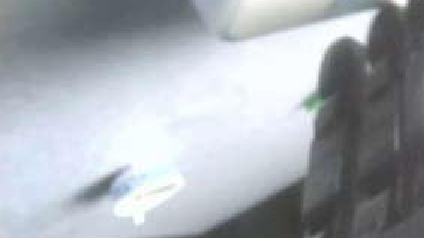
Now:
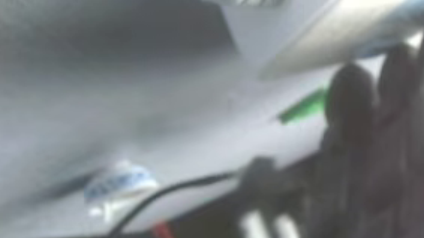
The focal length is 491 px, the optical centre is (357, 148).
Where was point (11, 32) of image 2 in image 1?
out of view
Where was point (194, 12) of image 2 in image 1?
out of view
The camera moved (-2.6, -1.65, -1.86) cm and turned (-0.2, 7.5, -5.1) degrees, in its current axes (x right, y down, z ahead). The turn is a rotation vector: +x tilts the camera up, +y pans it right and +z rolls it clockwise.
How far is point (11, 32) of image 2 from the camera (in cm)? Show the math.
Match in image 1: out of view, so can't triangulate
Depth ≈ 13.1 cm
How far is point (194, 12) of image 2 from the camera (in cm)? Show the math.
Match in image 1: out of view, so can't triangulate
Depth ≈ 16.9 cm
